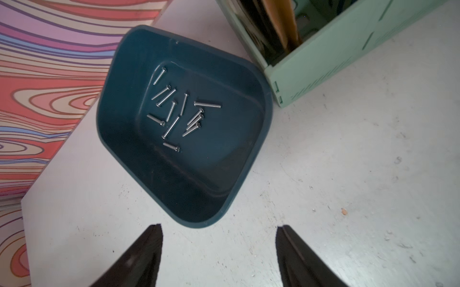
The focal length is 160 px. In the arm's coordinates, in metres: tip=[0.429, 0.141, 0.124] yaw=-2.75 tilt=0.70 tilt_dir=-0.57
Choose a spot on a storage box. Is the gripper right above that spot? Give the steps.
Storage box: at (355, 28)
Where the gripper would land: (264, 196)
Offset right in the picture ~ 0.079 m
Offset up in the picture ~ 0.125 m
Picture right, in the arm's axes = (cos(yaw), sin(yaw)) = (cos(-2.75), sin(-2.75)) = (-0.924, -0.382)
Picture up, in the arm's axes = (-sin(yaw), cos(yaw)) = (0.382, -0.924)
Move = offset right * picture right + offset up * picture up = 0.079 * (-0.924, -0.382) + 0.125 * (0.382, -0.924) = (-0.025, -0.146) m
New position = tip + move = (0.429, 0.141) + (-0.025, -0.146) = (0.404, -0.005) m
Length of the move = sqrt((-0.025)**2 + (-0.146)**2) = 0.148 m
Lined up (within 0.02 m)? 0.148 >= 0.02, so no
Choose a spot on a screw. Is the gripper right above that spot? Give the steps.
Screw: at (163, 69)
Where the gripper would land: (264, 196)
Offset right in the picture ~ -0.169 m
Offset up in the picture ~ 0.189 m
Picture right, in the arm's axes = (cos(yaw), sin(yaw)) = (cos(-2.75), sin(-2.75)) = (-0.924, -0.382)
Picture up, in the arm's axes = (-sin(yaw), cos(yaw)) = (0.382, -0.924)
Move = offset right * picture right + offset up * picture up = -0.169 * (-0.924, -0.382) + 0.189 * (0.382, -0.924) = (0.228, -0.110) m
New position = tip + move = (0.429, 0.141) + (0.228, -0.110) = (0.657, 0.031) m
Length of the move = sqrt(0.228**2 + (-0.110)**2) = 0.253 m
Lined up (within 0.02 m)? 0.253 >= 0.02, so no
